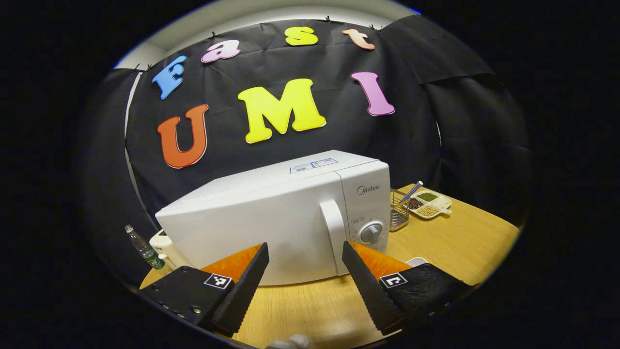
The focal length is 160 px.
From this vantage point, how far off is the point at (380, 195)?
Depth: 7.6 inches.
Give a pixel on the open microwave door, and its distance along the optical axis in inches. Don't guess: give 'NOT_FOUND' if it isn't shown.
NOT_FOUND
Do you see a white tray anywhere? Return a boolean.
True
